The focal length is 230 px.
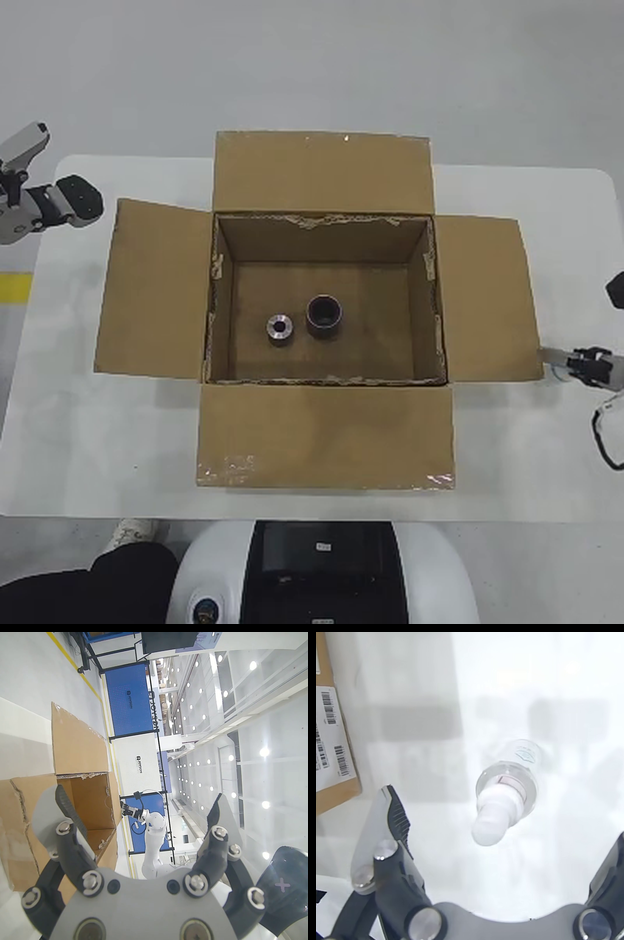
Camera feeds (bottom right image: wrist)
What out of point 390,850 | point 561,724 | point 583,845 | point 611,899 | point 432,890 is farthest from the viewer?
point 432,890

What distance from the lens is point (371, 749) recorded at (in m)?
0.28

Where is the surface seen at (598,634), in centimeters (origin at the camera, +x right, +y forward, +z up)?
(10.3, 15.8, 12.6)

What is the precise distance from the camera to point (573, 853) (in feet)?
0.78

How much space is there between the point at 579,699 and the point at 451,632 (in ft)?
0.43

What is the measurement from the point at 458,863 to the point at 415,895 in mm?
228

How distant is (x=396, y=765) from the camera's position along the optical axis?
0.899 feet

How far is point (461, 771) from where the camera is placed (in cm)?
24.9

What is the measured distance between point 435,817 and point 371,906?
19.6cm

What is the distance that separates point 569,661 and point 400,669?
0.536 ft

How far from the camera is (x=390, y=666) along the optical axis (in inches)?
9.22

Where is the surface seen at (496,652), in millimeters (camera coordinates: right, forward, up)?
(21, 193, 121)

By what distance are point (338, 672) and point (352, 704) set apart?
3.4cm

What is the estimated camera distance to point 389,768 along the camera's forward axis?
279mm

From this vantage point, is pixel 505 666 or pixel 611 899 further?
pixel 505 666

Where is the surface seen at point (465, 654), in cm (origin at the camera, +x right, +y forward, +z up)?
(-0.6, 20.4, 12.2)

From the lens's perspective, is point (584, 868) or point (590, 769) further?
point (584, 868)

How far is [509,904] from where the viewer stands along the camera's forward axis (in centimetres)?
29.6

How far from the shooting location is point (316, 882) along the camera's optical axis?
1.326ft

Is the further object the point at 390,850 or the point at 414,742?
the point at 414,742

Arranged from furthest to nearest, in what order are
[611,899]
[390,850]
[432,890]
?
[432,890] → [390,850] → [611,899]

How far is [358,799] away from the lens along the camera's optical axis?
12.25 inches

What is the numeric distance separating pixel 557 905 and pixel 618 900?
0.25m
